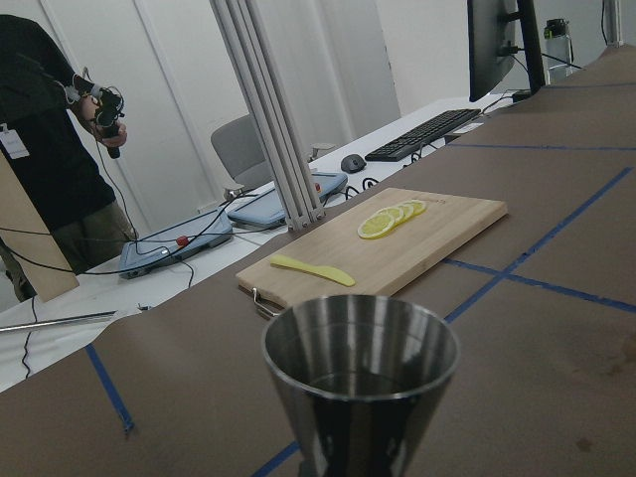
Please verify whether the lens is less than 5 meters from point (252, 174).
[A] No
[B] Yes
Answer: [B]
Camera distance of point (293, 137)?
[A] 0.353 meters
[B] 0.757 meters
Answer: [B]
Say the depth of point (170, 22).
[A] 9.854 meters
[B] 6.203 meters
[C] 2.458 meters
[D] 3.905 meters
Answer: [C]
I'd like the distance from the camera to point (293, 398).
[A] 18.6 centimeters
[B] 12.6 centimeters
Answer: [A]
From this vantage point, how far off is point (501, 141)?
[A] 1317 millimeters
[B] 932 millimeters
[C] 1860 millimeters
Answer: [B]
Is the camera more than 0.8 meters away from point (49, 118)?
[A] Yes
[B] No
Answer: [A]
